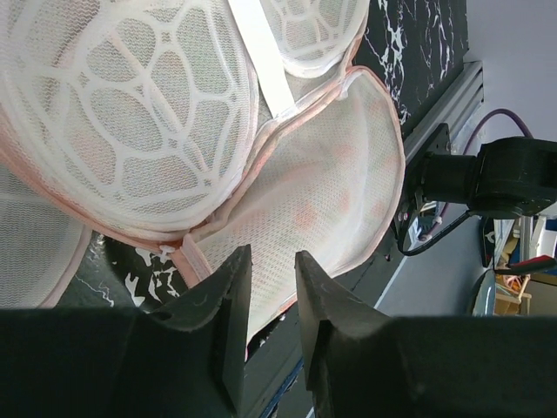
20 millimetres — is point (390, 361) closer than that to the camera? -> No.
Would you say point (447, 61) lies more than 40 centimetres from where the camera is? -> Yes.
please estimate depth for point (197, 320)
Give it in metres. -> ~0.071 metres.
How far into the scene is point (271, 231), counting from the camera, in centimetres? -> ~19.6 centimetres.
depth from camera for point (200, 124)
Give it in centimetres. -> ~20.7 centimetres.
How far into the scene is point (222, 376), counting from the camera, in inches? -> ~3.1 inches.
